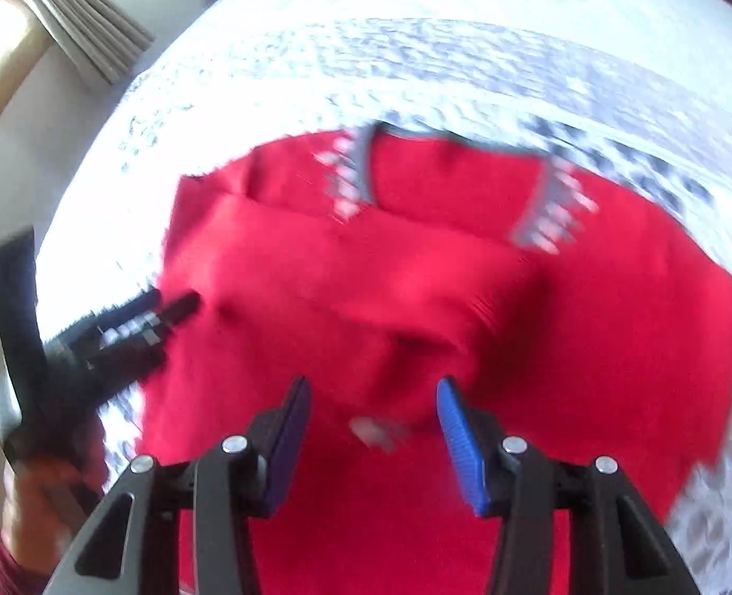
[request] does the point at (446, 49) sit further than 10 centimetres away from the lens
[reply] yes
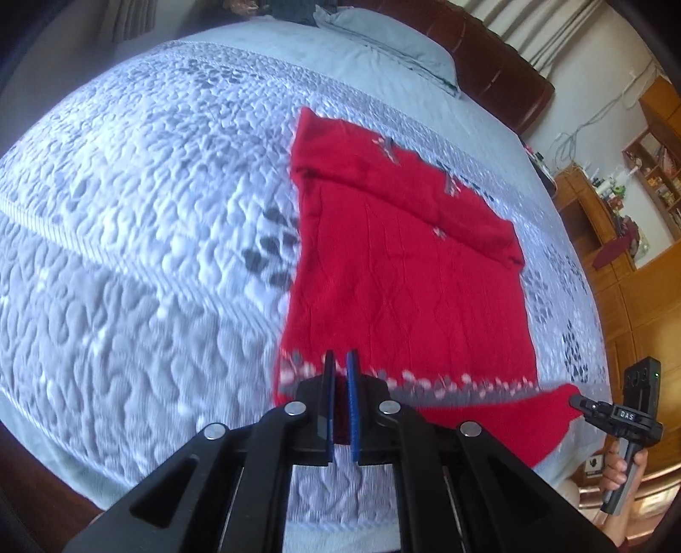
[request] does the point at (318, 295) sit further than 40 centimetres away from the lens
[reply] no
